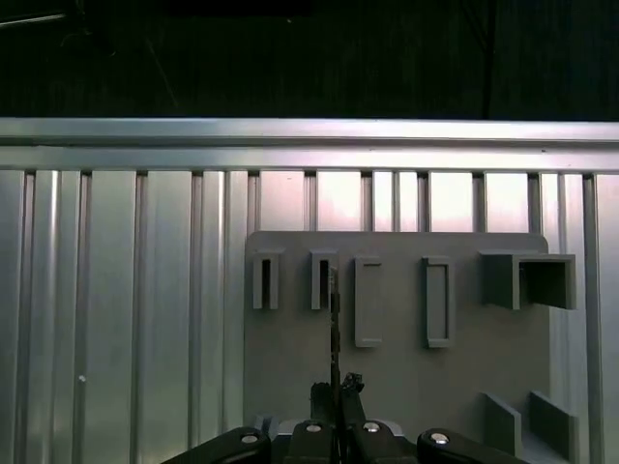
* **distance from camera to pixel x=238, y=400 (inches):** 10.3
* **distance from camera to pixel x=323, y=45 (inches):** 42.9
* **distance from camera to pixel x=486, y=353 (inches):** 10.1
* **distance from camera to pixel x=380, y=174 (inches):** 10.6
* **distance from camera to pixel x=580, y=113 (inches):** 42.9
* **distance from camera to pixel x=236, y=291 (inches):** 10.4
